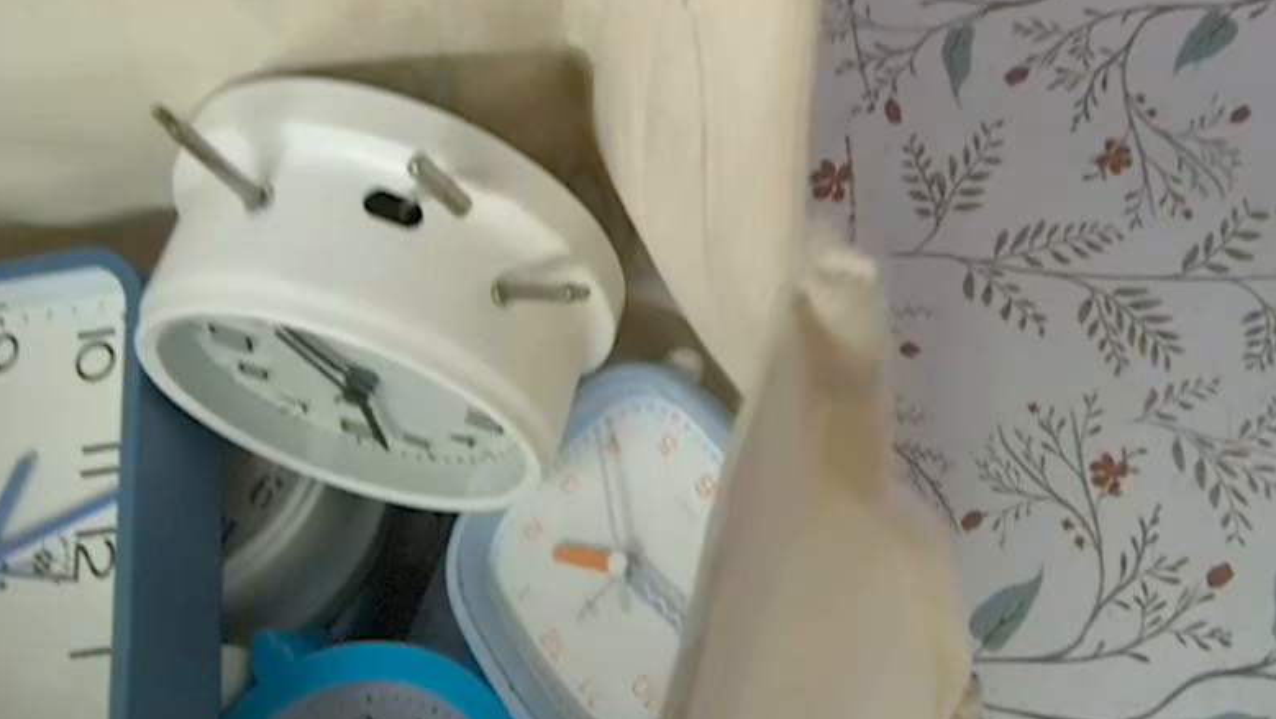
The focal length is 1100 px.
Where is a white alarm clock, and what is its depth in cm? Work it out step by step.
Position in the image: (389, 279)
Endpoints: (176, 227), (591, 365)
Apparent size = √((591 − 176)² + (365 − 227)²) = 437 px
True size ≈ 9.7 cm
Distance from the camera = focal length × true size / apparent size = 1100 × 9.7 / 437 = 24.4 cm
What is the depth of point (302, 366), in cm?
27.7
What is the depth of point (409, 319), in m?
0.233
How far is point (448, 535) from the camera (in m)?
0.352
